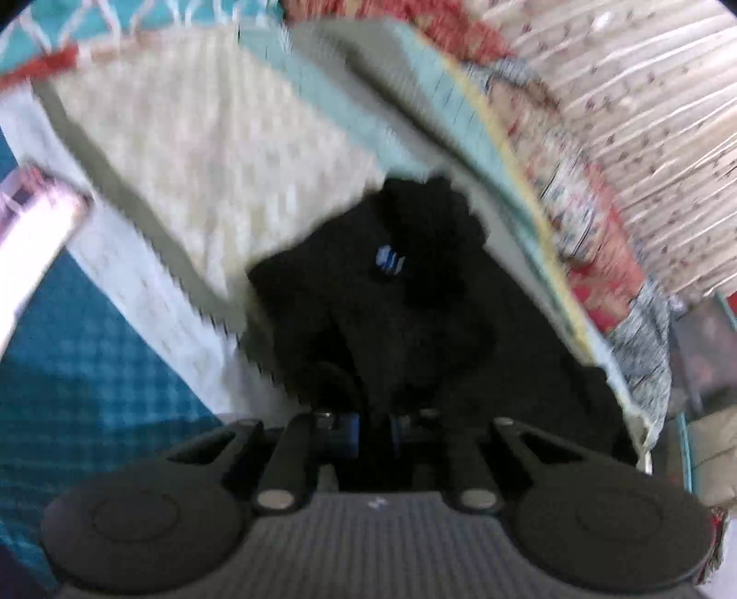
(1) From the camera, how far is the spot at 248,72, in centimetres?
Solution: 26.4 centimetres.
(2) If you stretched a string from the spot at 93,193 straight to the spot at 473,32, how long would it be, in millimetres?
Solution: 809 millimetres.
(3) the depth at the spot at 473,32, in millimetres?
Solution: 556 millimetres.
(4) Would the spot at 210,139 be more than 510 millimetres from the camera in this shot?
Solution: No.
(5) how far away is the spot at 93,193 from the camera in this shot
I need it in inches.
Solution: 5.6 inches.
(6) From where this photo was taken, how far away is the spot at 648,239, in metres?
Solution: 1.110 metres.
